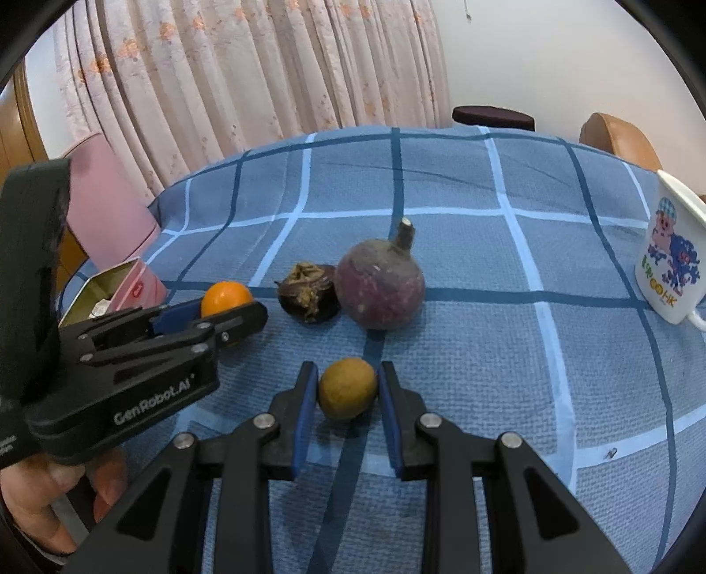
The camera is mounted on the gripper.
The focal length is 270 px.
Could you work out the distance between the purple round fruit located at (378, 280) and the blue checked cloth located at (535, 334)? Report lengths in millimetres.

98

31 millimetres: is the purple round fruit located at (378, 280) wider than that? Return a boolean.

True

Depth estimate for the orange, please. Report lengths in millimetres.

152

